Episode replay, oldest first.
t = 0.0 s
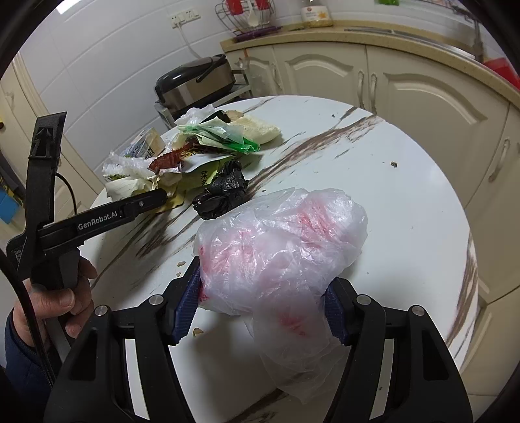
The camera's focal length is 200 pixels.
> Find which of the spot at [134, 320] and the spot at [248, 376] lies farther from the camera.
The spot at [248, 376].
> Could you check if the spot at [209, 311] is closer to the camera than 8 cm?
No.
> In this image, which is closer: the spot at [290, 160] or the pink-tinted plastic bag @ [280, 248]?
The pink-tinted plastic bag @ [280, 248].
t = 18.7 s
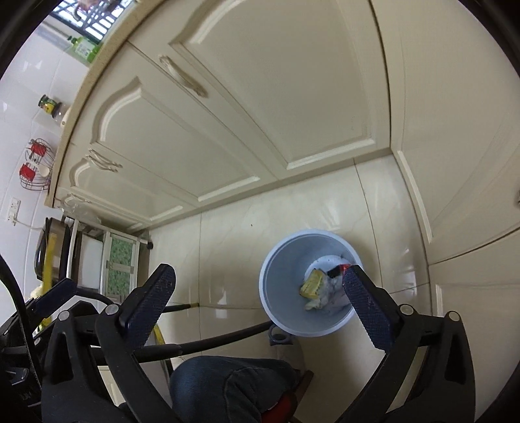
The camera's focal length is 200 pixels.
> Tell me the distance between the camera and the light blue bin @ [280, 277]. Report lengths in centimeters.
~53.1 cm.
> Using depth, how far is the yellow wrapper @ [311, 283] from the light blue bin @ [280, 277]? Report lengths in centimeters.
~14.1 cm.
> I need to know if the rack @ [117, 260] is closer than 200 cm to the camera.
Yes.
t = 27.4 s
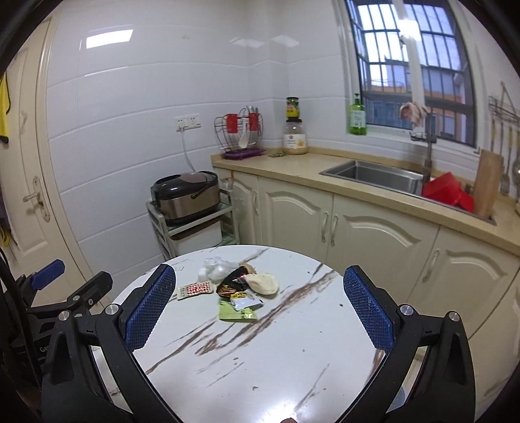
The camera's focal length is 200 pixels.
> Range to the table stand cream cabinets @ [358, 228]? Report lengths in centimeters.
~67.9 cm.
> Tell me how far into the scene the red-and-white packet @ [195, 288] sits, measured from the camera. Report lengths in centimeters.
~39.0 cm.
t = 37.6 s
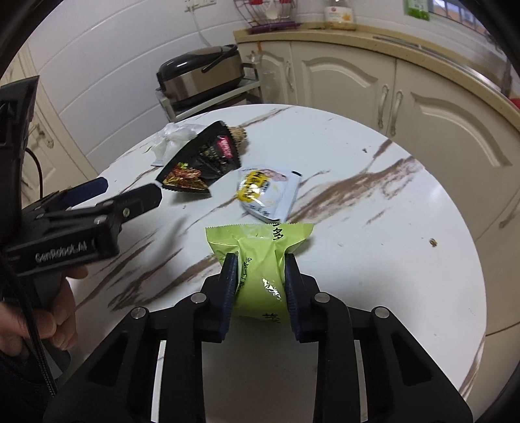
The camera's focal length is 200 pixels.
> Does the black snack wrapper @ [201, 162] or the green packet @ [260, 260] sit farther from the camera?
The black snack wrapper.
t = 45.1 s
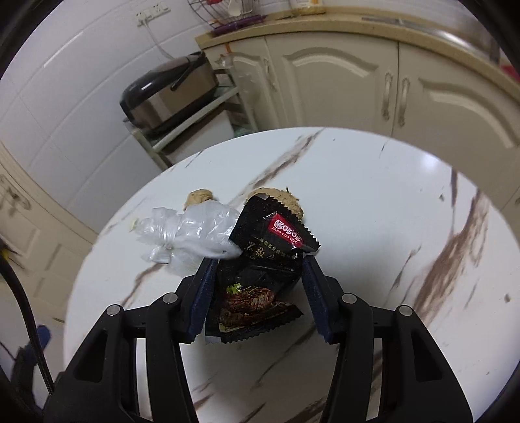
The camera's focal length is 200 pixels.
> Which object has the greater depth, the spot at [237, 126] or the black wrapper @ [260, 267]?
The spot at [237, 126].
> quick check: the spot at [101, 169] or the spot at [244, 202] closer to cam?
The spot at [244, 202].
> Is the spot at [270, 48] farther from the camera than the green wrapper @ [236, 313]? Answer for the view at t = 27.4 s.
Yes.
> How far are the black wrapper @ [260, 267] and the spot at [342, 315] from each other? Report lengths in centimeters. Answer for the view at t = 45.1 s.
~5.4 cm.
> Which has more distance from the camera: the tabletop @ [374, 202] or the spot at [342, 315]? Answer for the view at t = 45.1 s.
The tabletop @ [374, 202].
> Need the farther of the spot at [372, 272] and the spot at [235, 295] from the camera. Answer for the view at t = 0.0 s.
The spot at [372, 272].
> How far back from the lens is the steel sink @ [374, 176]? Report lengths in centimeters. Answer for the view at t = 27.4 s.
~96.0 cm.
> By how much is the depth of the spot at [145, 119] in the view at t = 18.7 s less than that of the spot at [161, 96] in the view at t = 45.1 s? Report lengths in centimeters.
8.0 cm.
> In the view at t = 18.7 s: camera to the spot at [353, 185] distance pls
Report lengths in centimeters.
~68.9 cm.
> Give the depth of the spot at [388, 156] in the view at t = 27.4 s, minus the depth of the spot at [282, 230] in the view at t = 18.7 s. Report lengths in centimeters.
17.0 cm.
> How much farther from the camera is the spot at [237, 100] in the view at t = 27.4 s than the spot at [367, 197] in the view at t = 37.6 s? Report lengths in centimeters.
110.0 cm.
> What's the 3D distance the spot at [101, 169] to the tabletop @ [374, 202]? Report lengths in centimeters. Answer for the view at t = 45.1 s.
~98.1 cm.
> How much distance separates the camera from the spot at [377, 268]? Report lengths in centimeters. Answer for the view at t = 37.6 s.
~11.1 cm.
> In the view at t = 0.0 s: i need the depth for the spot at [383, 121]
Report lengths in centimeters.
~20.1 cm.
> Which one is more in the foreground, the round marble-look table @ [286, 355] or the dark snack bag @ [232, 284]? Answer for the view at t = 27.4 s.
The round marble-look table.
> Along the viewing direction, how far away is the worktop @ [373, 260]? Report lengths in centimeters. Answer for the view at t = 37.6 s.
~11.5 cm.
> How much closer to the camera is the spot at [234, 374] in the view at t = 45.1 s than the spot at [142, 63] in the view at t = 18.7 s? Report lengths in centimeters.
17.9 cm.
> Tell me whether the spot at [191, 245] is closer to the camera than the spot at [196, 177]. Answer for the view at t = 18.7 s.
No.
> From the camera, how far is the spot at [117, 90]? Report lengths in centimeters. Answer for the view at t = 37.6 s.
~64.4 cm.
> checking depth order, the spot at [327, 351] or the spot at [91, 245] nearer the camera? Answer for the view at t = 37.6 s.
The spot at [327, 351].
